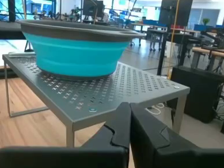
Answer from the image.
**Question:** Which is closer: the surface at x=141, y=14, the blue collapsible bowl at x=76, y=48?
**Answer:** the blue collapsible bowl at x=76, y=48

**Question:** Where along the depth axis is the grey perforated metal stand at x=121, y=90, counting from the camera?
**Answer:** 28.3 cm from the camera.

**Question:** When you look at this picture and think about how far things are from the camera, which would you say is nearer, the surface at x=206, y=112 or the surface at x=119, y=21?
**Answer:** It looks like the surface at x=206, y=112 is nearer.

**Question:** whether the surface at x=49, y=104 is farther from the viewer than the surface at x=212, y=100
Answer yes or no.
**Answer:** no

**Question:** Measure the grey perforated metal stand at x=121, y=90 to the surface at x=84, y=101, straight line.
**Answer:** Around 7.0 cm.

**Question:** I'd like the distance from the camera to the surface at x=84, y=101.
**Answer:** 23.5 cm or so.

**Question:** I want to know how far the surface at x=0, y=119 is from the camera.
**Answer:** Its depth is about 44.3 cm.

